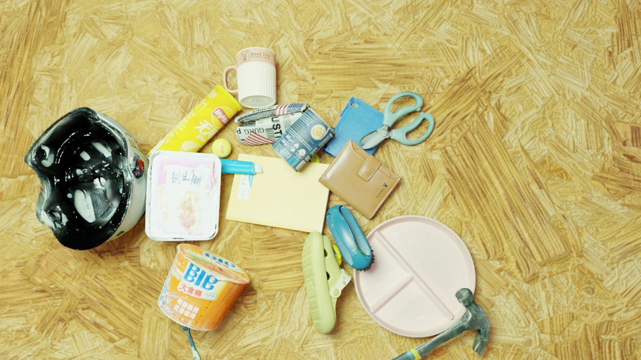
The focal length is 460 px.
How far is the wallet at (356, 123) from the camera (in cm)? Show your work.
Edge pixels: (366, 103), (334, 157)
Real span parallel to the image plane ≈ 13.2 cm
Apparent span = sqrt((366 - 334)^2 + (157 - 103)^2) = 63 px
Distance from the camera = focal length * real span / apparent span = 460 * 13.2 / 63 = 96.4 cm
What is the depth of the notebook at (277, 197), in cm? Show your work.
Edge pixels: (231, 185), (328, 200)
Real span parallel to the image plane ≈ 20.0 cm
Apparent span = sqrt((328 - 231)^2 + (200 - 185)^2) = 98 px
Distance from the camera = focal length * real span / apparent span = 460 * 20.0 / 98 = 93.9 cm
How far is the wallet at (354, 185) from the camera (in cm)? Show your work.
Edge pixels: (333, 160), (385, 200)
Real span parallel to the image plane ≈ 13.0 cm
Apparent span = sqrt((385 - 333)^2 + (200 - 160)^2) = 66 px
Distance from the camera = focal length * real span / apparent span = 460 * 13.0 / 66 = 90.6 cm
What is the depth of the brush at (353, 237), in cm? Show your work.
Edge pixels: (332, 206), (366, 270)
Real span parallel to the image plane ≈ 13.7 cm
Apparent span = sqrt((366 - 332)^2 + (270 - 206)^2) = 72 px
Distance from the camera = focal length * real span / apparent span = 460 * 13.7 / 72 = 87.5 cm
